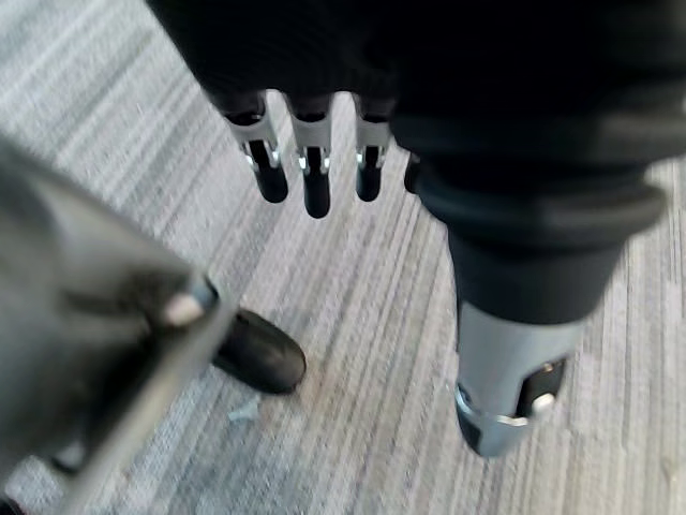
Find the real distance, not the image one, between pixel (381, 76) and pixel (56, 195).

12.1 cm

Find the real distance, not the image one, between pixel (519, 408) and pixel (243, 73).

9.9 cm

Find the real distance, not the image one, between pixel (458, 318) and pixel (301, 470).

35.0 cm

Camera distance of pixel (301, 470)?

34.4 cm

